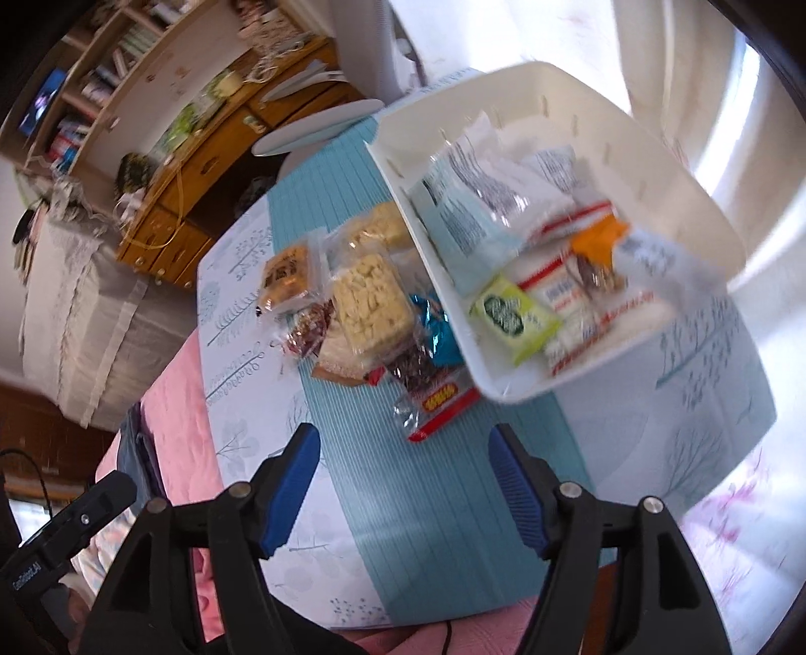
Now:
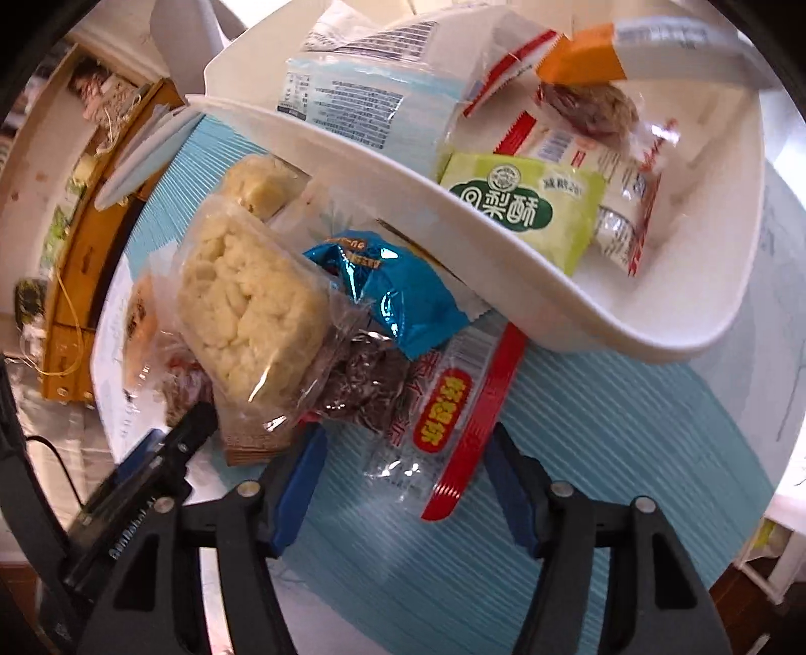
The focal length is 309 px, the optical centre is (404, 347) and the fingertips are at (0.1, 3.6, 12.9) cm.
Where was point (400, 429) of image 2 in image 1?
[418, 395]
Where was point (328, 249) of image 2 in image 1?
[423, 301]
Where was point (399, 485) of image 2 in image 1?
[406, 419]
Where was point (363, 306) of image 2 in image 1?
[427, 334]
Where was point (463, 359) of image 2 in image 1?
[459, 379]
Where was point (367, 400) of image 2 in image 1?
[412, 377]
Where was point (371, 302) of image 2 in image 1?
[431, 334]
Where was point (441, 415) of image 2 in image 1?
[438, 399]
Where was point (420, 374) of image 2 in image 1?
[439, 377]
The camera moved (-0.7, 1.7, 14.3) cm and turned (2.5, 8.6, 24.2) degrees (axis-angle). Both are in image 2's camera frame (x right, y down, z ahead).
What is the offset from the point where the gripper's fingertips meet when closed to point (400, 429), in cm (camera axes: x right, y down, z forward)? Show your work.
In image 1: (418, 395)
Lens distortion: too large to triangulate
Estimated depth: about 11.7 cm
Right of the camera = (x - centre x) * depth / focal length = (400 - 404) * 11.7 / 309 = -0.2 cm
Down from the camera = (y - centre y) * depth / focal length = (429 - 347) * 11.7 / 309 = 3.1 cm
From the fingertips = (right, down, depth) - fingertips = (-0.2, 3.1, 11.7) - (0.1, 3.6, 12.9) = (-0.3, -0.5, -1.2) cm
Is that point where the fingertips would close? yes
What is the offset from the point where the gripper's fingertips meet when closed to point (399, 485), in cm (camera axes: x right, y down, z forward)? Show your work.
In image 1: (406, 419)
Lens distortion: too large to triangulate
Estimated depth: about 11.7 cm
Right of the camera: about -0.2 cm
Down from the camera: about 5.7 cm
From the fingertips = (right, down, depth) - fingertips = (-0.2, 5.7, 11.7) - (0.1, 3.6, 12.9) = (-0.3, 2.1, -1.2) cm
Is that point where the fingertips would close? maybe
